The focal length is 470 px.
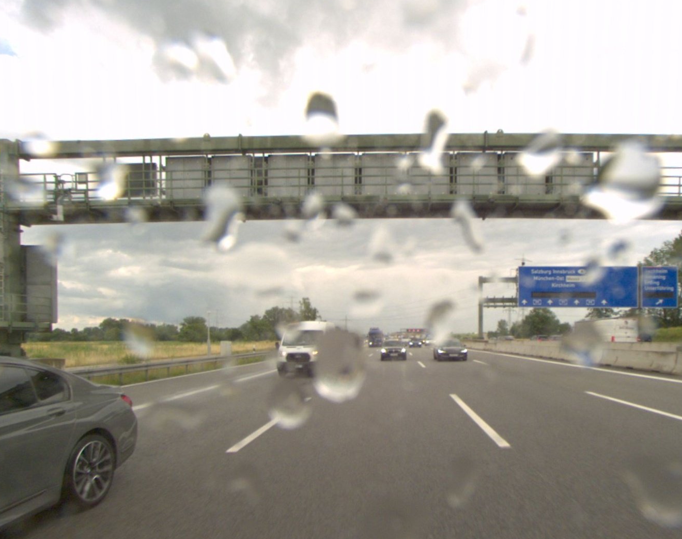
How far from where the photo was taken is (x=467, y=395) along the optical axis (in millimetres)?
12368

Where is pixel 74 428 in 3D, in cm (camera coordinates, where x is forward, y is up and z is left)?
(430, -144, 237)

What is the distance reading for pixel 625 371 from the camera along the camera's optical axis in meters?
18.4

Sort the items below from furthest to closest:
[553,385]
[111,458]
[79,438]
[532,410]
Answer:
1. [553,385]
2. [532,410]
3. [111,458]
4. [79,438]

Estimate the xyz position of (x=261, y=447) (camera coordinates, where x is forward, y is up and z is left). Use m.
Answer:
(7.16, -2.79, 1.21)

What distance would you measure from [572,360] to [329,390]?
16.6m

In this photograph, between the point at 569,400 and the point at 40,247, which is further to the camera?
the point at 40,247

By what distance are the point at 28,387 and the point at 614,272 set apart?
70182 mm

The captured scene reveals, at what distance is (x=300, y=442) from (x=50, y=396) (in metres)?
3.98

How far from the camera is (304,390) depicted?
49.4 ft

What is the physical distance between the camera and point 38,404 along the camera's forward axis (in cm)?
427

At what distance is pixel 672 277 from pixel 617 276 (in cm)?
743

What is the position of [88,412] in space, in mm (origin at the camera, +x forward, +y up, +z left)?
(4701, -1417, 2439)

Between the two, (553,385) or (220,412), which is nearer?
(220,412)

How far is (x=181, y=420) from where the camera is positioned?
33.3 ft

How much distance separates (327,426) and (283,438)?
3.67 feet

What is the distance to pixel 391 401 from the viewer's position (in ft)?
38.4

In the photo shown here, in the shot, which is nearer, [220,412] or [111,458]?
[111,458]

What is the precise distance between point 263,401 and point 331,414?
3.25 m

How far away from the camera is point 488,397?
39.2 feet

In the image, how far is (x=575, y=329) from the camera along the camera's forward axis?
6856 cm

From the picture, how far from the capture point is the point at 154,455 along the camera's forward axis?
6964 millimetres

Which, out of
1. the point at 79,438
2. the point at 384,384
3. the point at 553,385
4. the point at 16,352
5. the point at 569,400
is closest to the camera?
the point at 79,438
